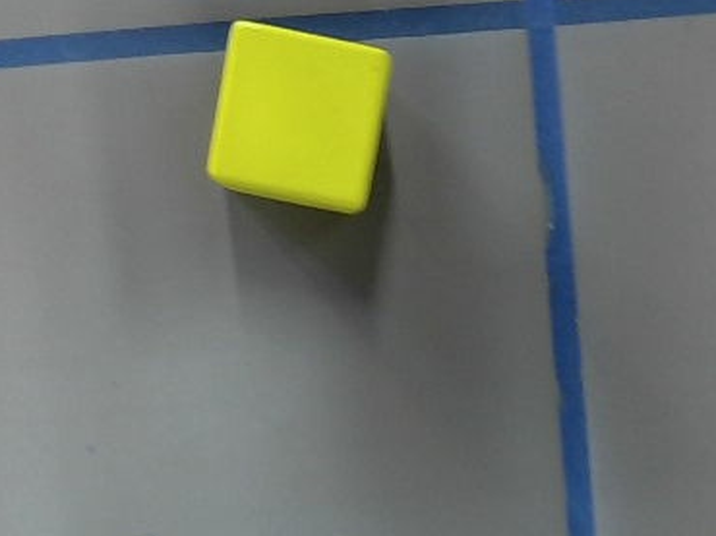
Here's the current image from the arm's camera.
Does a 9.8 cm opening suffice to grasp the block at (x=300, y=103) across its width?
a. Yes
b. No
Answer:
a.
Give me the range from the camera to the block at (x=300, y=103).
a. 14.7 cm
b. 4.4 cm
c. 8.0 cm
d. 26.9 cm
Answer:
d.
